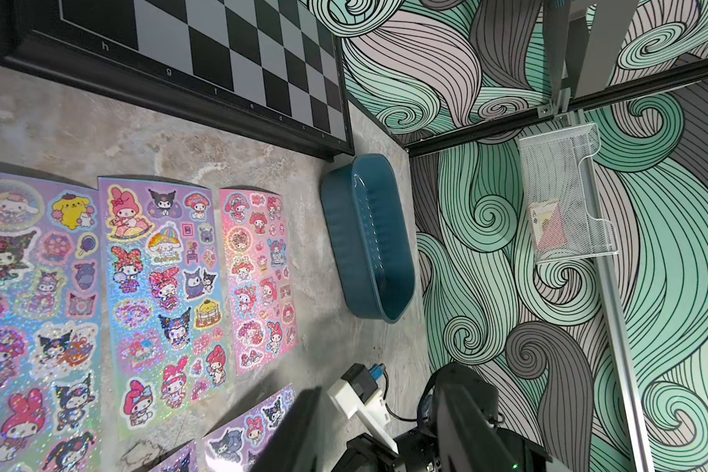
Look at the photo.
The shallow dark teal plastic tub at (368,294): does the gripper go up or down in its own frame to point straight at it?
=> Move down.
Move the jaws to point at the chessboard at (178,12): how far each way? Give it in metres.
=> Go 0.166 metres left and 0.118 metres up.
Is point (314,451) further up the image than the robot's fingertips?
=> No.
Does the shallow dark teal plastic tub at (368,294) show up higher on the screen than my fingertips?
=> Yes.
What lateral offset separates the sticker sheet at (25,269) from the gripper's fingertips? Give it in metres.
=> Just about 0.209 metres left.
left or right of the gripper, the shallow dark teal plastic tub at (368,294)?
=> Left!
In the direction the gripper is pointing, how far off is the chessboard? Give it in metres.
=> I'd say 0.235 metres.
